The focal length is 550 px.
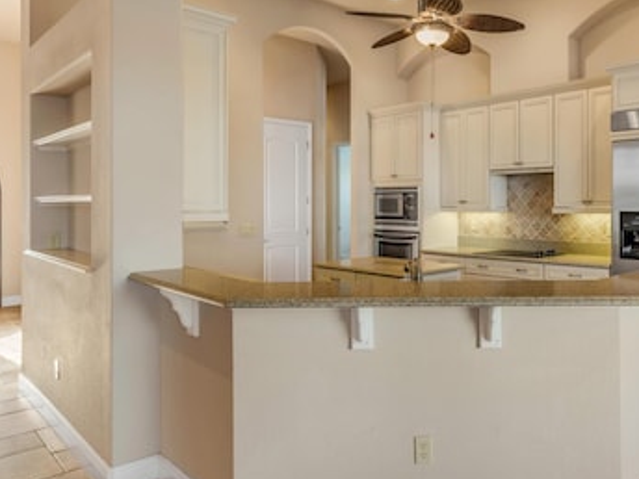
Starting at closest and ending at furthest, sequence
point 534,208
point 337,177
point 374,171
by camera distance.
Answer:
point 534,208 < point 374,171 < point 337,177

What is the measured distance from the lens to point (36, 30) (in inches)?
166

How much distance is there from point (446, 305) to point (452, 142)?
12.5ft

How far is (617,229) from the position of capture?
3.82 m

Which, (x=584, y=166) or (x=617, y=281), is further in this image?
(x=584, y=166)

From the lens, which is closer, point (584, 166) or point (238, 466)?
point (238, 466)

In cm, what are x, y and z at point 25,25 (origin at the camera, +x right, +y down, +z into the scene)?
(-204, -155, 433)

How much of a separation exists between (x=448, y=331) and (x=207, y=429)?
1.13 m

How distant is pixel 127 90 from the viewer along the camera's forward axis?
2.77 m

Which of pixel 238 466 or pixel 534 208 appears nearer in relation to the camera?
pixel 238 466

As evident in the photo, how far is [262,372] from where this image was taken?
2281mm

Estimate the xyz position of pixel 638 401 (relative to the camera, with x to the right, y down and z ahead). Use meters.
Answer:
(1.32, 0.68, 2.15)

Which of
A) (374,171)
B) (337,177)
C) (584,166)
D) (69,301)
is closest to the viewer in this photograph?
(69,301)

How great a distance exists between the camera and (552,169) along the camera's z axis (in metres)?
4.66

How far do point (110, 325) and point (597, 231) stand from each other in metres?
3.93

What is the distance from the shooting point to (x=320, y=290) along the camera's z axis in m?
2.21

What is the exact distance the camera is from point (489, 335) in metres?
2.08

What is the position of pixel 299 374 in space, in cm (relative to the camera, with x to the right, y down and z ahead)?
(-6, 52, 226)

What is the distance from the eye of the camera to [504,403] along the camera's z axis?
214 cm

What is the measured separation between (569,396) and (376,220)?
4128mm

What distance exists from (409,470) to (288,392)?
0.57 metres

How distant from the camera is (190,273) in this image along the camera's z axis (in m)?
2.78

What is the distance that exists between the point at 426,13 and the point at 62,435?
3363 millimetres
